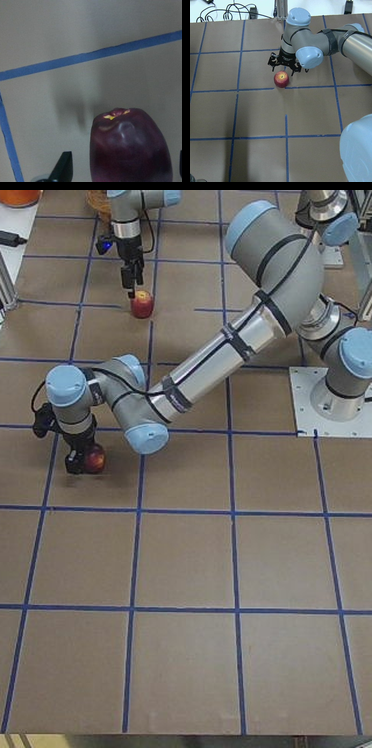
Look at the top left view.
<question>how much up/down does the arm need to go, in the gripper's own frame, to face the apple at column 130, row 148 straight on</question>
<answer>up 0.9 centimetres</answer>
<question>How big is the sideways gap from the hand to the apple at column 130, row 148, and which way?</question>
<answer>right 0.4 centimetres</answer>
